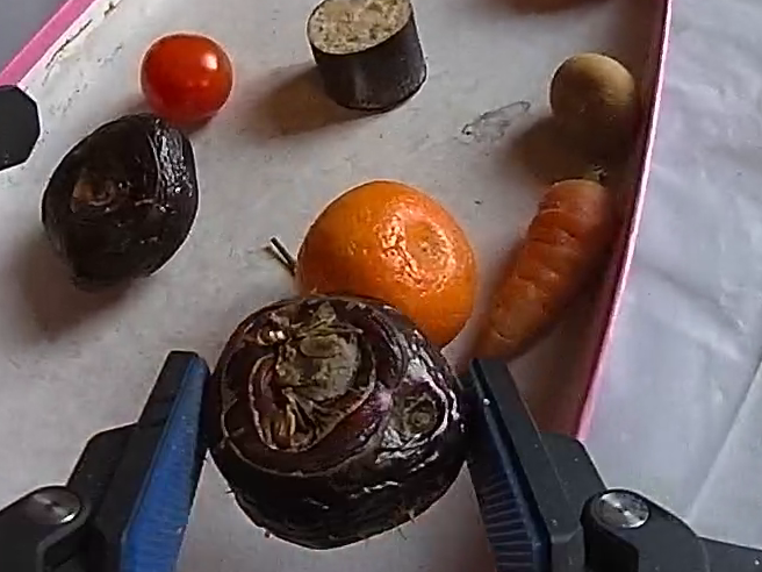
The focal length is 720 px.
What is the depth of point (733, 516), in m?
0.129
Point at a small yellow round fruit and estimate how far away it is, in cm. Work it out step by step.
Pixel: (591, 87)
Edge pixels: (579, 146), (609, 57)
Apparent size = √((609 − 579)² + (146 − 57)²) = 94 px
Actual size ≈ 2.6 cm
Distance = focal length × actual size ÷ apparent size = 720 × 2.6 ÷ 94 = 19.9 cm
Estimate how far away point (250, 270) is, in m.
0.188
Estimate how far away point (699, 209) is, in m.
0.182
